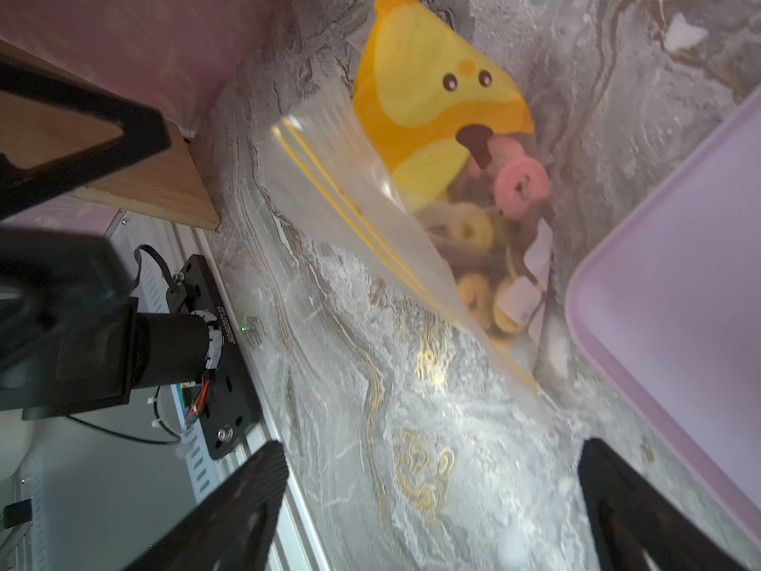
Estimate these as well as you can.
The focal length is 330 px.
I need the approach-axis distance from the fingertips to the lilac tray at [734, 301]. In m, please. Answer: 0.074
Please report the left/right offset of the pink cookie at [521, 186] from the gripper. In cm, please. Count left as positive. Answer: -4.6
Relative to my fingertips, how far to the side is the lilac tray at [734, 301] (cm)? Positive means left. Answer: -14.6
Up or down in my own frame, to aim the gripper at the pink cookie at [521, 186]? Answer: up
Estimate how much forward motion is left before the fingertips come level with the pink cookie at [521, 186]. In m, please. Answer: 0.108
